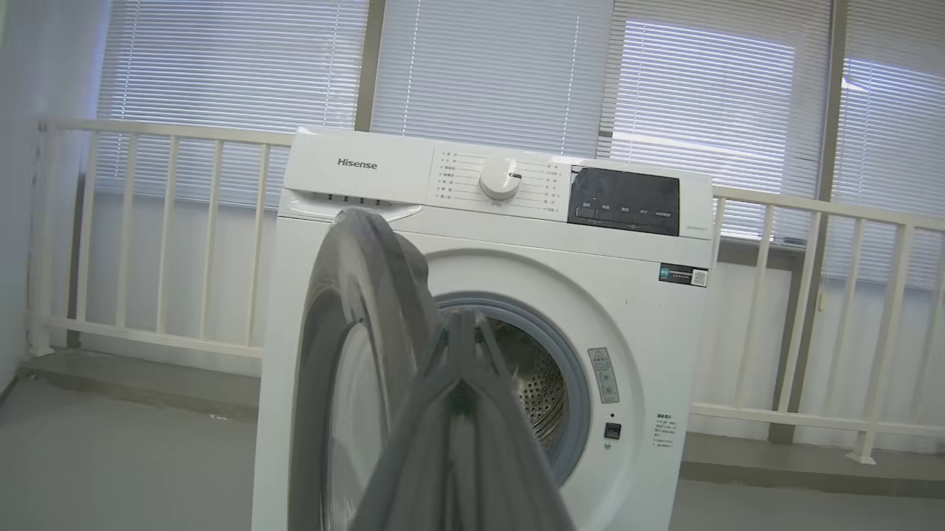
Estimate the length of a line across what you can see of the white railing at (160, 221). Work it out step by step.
Physical size ~ 78.4 cm
Opposite edges: (152, 343), (167, 125)
Size in the image = sqrt((167 - 152)**2 + (343 - 125)**2) = 219 px
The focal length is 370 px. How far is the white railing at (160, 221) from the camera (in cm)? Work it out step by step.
Depth = focal length * physical size / size in the image = 370 * 78.4 / 219 = 132.5 cm
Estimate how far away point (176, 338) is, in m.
1.279
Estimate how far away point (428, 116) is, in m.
1.340
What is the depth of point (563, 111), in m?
1.314
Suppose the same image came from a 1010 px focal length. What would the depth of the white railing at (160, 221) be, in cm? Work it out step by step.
Depth = focal length * physical size / size in the image = 1010 * 78.4 / 219 = 361.6 cm
